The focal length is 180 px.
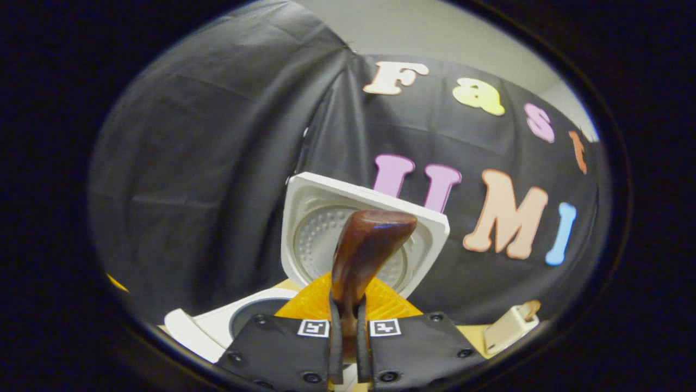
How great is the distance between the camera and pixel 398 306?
0.268 feet

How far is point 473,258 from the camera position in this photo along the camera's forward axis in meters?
0.423

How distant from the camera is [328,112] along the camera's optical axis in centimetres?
56.7

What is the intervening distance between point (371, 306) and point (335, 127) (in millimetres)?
609

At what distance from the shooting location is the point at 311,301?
8.8 centimetres

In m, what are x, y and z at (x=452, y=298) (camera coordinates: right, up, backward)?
(0.363, -0.387, -0.436)

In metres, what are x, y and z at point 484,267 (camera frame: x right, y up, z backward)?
(0.457, -0.257, -0.412)

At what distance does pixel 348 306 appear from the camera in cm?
8.9

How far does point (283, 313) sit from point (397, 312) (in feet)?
0.210

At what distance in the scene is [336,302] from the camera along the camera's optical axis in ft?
0.297

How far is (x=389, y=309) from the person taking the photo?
0.262 feet

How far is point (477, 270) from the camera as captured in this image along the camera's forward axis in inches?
16.45

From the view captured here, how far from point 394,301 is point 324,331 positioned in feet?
0.162

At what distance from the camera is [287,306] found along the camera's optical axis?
0.082m

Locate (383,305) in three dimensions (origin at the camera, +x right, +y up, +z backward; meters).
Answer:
(0.020, -0.070, -0.085)

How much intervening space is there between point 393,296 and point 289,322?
6.7 centimetres
